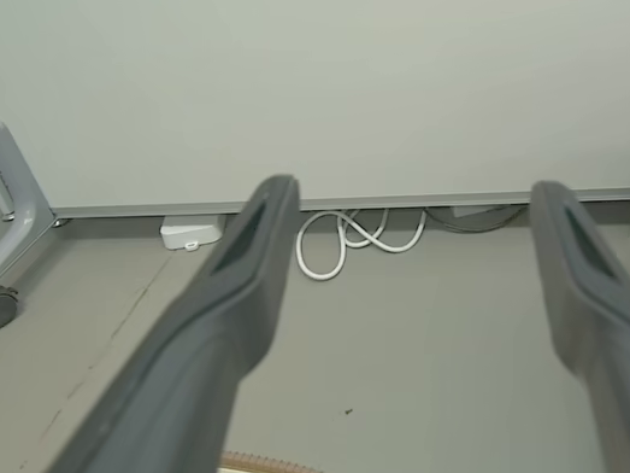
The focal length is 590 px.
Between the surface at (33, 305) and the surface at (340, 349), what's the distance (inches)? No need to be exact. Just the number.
19

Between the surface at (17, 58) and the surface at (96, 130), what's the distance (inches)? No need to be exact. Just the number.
5

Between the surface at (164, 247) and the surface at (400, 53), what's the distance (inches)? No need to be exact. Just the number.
20

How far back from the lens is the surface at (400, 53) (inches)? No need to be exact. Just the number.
28

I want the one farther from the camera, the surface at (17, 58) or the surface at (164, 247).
surface at (164, 247)

